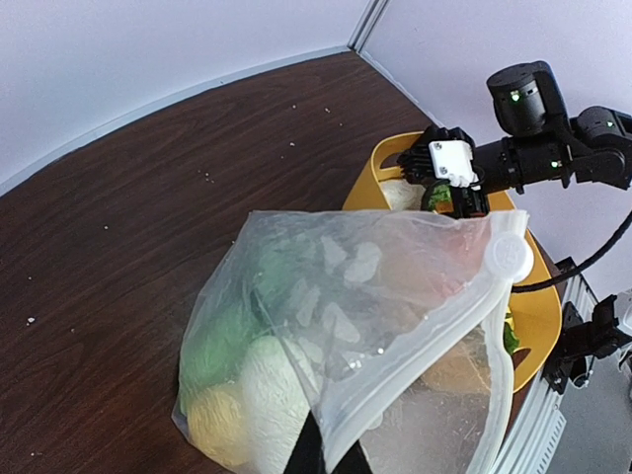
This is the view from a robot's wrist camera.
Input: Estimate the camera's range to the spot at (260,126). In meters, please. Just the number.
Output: 0.464
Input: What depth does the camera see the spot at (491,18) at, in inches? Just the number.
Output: 18.6
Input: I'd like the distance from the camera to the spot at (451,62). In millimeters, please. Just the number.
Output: 581
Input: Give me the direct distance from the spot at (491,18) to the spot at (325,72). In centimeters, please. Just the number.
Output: 34.5
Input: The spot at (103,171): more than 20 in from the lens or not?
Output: Nope
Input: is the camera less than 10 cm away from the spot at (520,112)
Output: Nope
